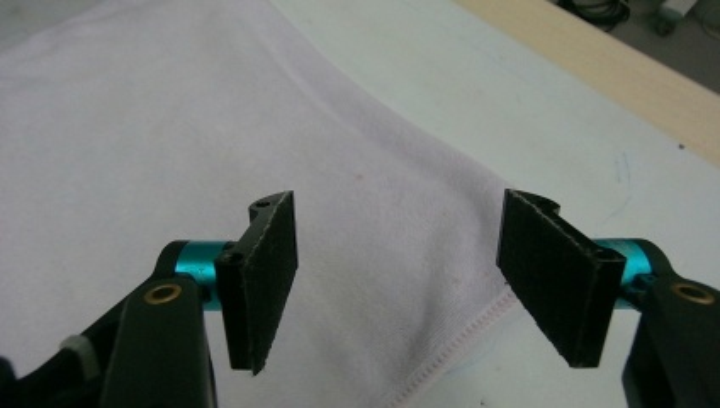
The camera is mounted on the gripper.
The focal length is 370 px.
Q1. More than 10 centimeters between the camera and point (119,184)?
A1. yes

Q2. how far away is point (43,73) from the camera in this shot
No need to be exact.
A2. I'd estimate 26 centimeters.

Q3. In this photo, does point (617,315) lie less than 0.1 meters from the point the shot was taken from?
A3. no

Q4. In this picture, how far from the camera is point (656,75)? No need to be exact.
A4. Estimated at 25 centimeters.

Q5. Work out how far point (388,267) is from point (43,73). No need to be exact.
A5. I'd say 28 centimeters.

